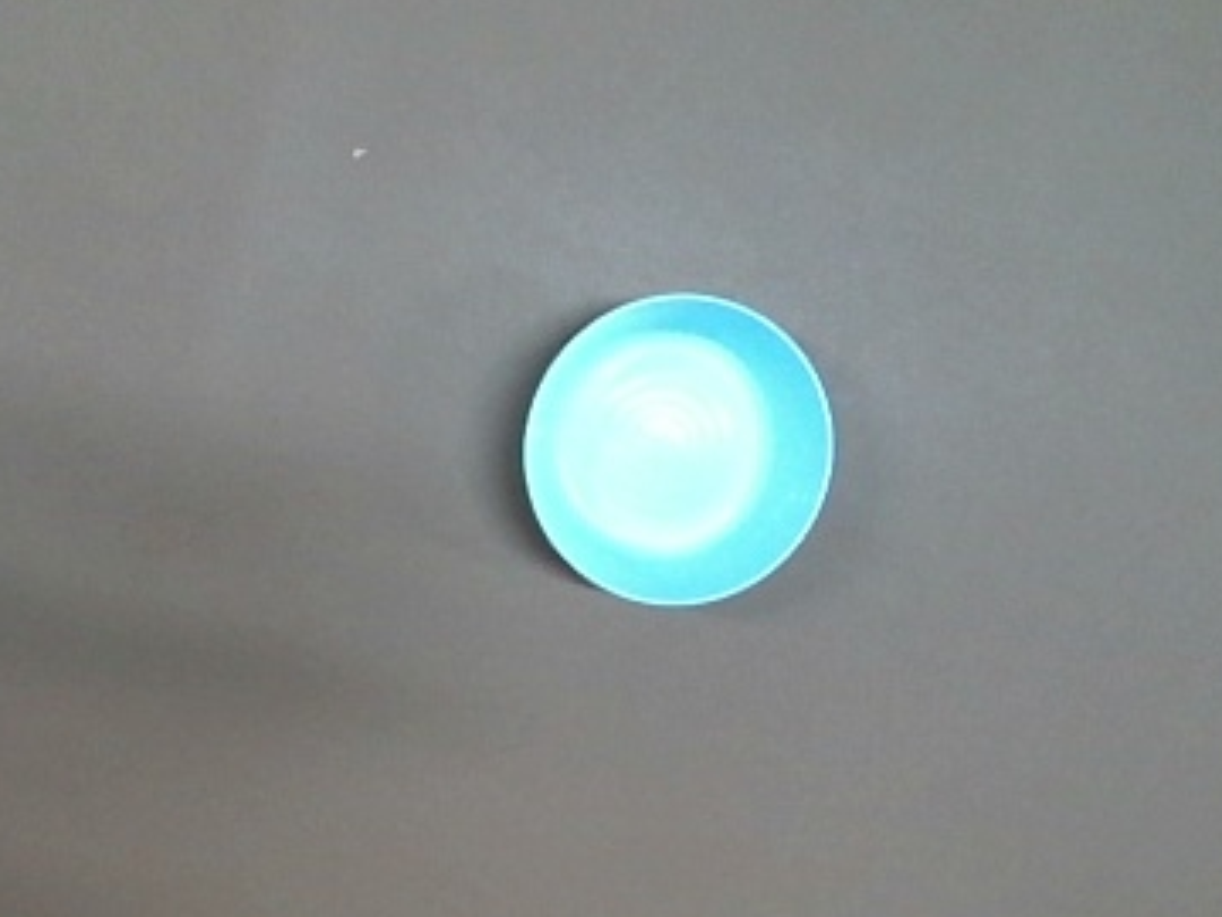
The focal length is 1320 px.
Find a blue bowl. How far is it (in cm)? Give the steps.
Pixel: (680, 446)
Edges: (624, 599), (731, 303)
Size in the image = √((731 − 624)² + (599 − 303)²) = 315 px
Actual size ≈ 12.3 cm
Distance = focal length × actual size / size in the image = 1320 × 12.3 / 315 = 51.5 cm
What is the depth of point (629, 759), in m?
0.571
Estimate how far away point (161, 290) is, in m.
0.530
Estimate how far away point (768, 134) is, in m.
0.522
